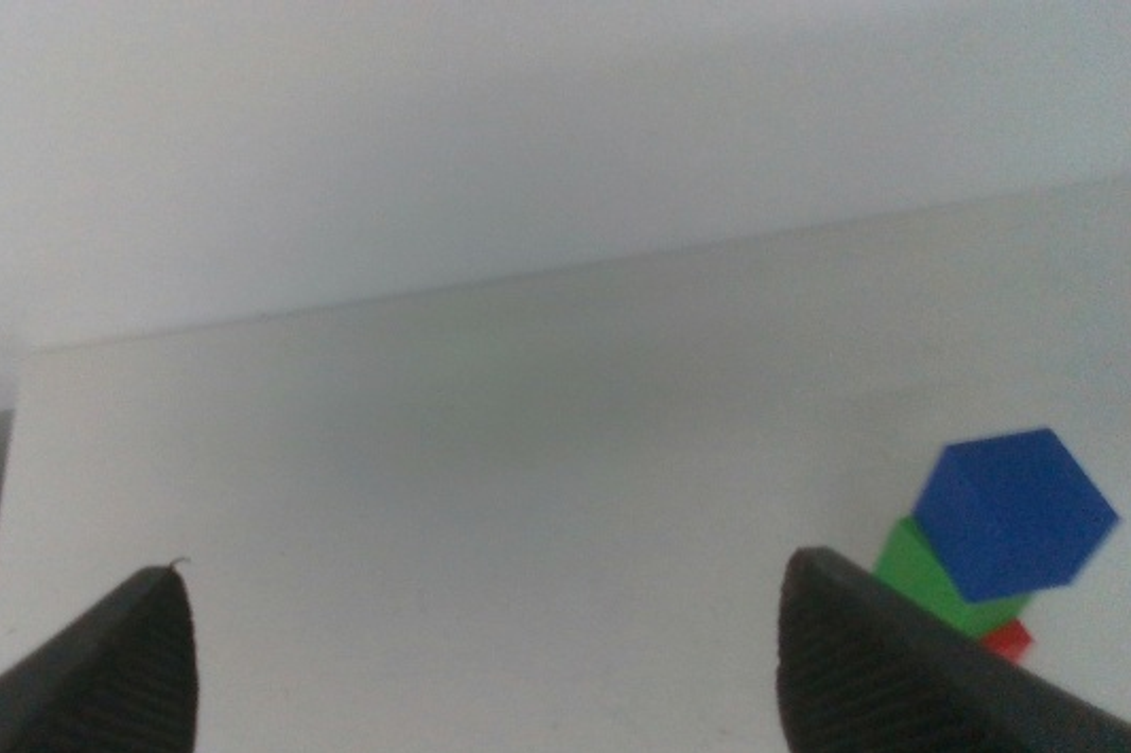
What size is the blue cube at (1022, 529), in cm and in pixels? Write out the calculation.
Physical size: about 7.0 cm
Opposite edges: (970, 442), (1056, 584)
Apparent size = sqrt((1056 - 970)^2 + (584 - 442)^2) = 166 px
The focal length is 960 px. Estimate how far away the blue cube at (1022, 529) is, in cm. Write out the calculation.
Distance = focal length * physical size / apparent size = 960 * 7.0 / 166 = 40.5 cm
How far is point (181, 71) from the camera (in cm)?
56.0
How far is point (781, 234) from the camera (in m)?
0.748
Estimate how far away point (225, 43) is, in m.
0.554
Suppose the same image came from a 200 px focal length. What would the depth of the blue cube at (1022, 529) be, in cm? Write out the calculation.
Distance = focal length * physical size / apparent size = 200 * 7.0 / 166 = 8.4 cm
